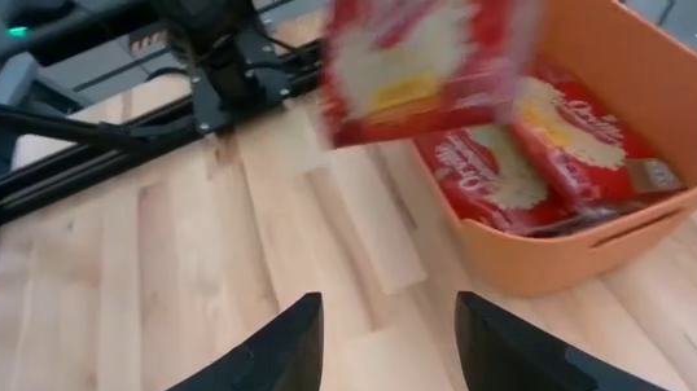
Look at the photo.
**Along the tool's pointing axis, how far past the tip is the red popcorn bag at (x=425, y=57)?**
14.7 cm

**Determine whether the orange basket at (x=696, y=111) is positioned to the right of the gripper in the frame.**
yep

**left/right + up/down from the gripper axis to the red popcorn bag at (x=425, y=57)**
right by 2.7 cm and up by 6.6 cm

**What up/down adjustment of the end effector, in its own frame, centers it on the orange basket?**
up by 3.5 cm

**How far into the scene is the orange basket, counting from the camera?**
28.0 cm

